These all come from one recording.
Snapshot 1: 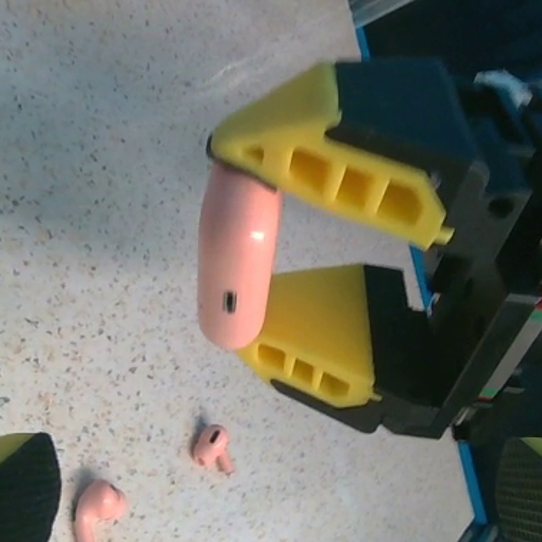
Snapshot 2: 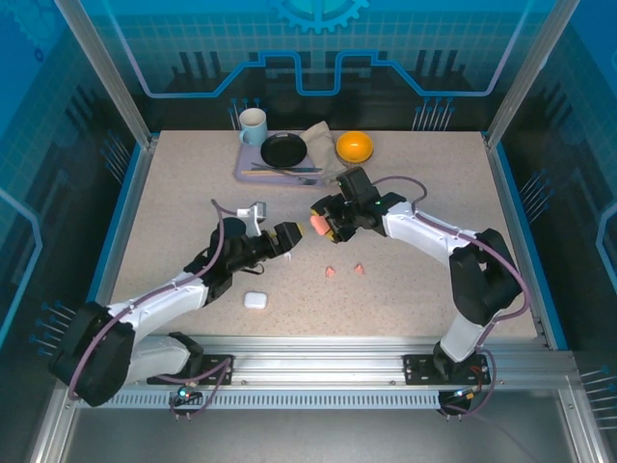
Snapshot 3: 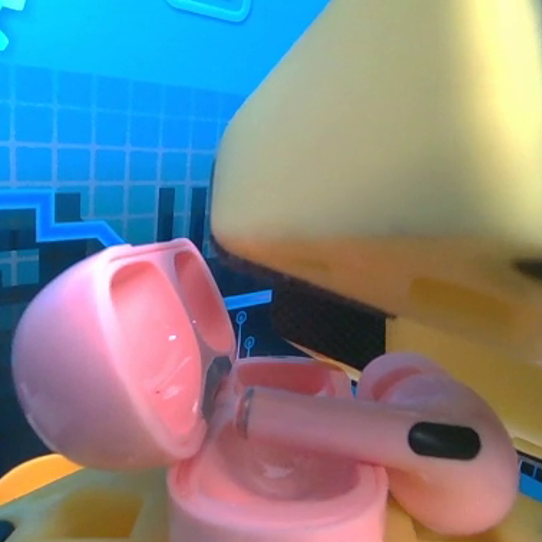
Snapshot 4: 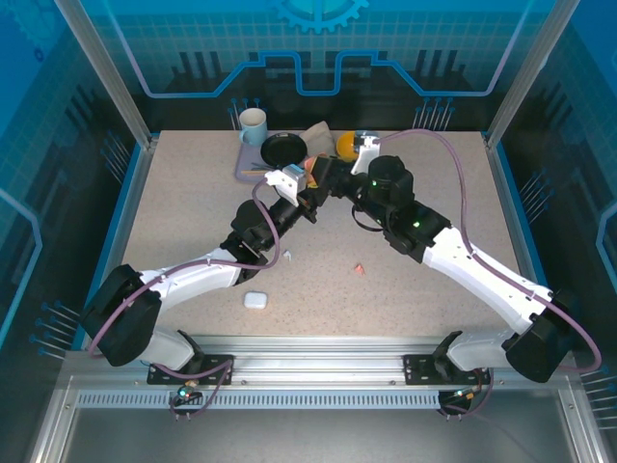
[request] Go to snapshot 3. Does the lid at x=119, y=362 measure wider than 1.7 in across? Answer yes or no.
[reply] no
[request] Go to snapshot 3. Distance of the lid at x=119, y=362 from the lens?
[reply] About 2.1 in.
